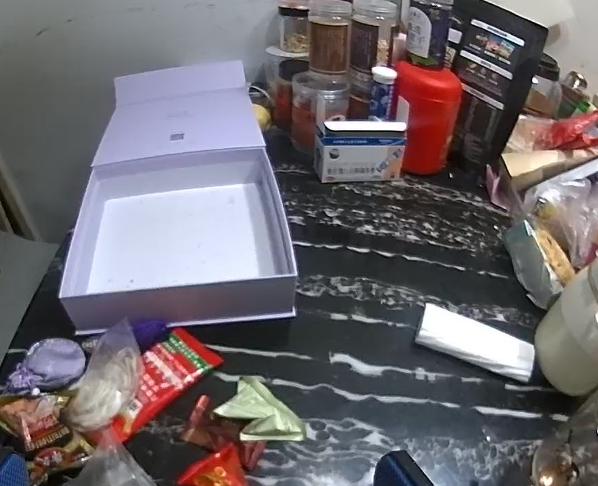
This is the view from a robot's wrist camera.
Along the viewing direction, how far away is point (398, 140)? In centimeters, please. 54.8 cm
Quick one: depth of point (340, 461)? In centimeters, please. 30.8 cm
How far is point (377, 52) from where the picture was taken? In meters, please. 0.533 m
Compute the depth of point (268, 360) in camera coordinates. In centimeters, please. 37.1 cm
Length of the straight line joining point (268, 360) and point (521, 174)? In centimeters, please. 44.0 cm
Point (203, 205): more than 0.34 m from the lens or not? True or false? true
